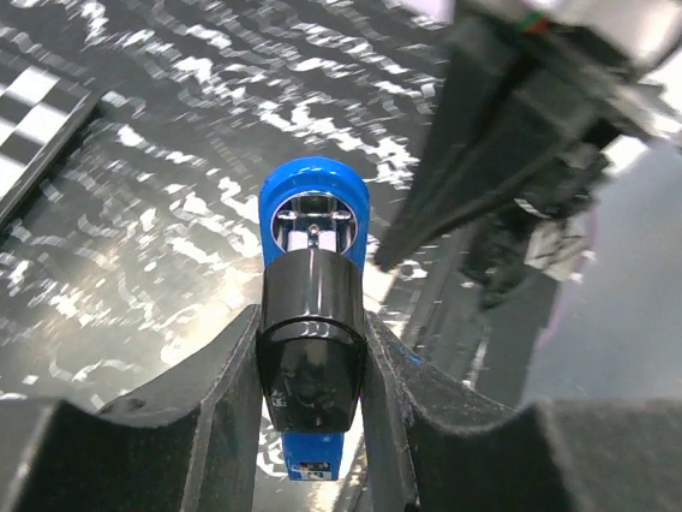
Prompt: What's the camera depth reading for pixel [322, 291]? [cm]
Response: 11.9 cm

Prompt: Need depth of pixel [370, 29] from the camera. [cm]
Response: 64.6 cm

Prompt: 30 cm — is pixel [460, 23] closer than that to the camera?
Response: Yes

